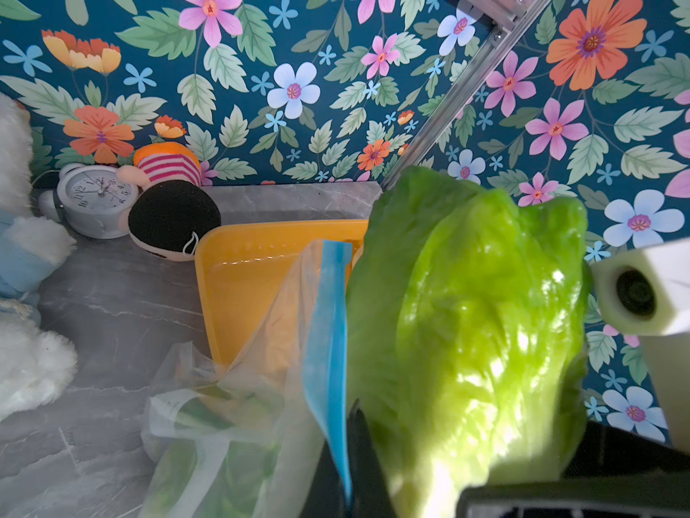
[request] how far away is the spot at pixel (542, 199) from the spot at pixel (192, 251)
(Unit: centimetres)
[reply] 59.6 cm.
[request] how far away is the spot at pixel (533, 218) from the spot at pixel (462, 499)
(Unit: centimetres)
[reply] 9.2 cm.
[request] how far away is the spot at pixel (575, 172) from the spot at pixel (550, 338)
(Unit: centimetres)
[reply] 53.6 cm.
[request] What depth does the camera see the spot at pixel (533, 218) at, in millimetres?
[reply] 109 mm.
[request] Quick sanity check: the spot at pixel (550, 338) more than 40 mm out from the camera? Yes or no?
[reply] Yes.
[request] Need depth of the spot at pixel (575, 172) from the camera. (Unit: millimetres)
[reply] 487 mm.
